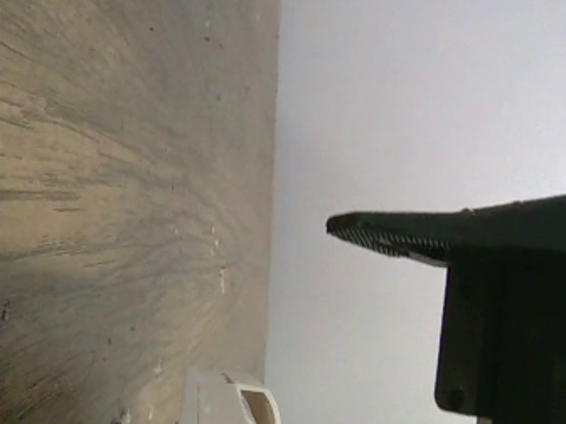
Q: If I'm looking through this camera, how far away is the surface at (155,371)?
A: Approx. 8.5 in
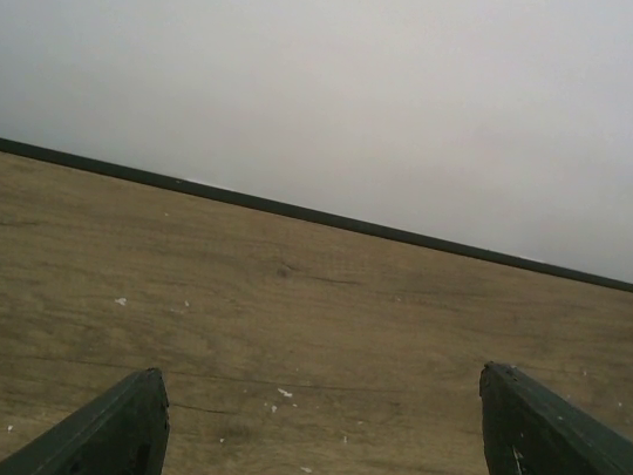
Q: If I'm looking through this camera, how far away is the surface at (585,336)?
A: Approx. 26.3 in
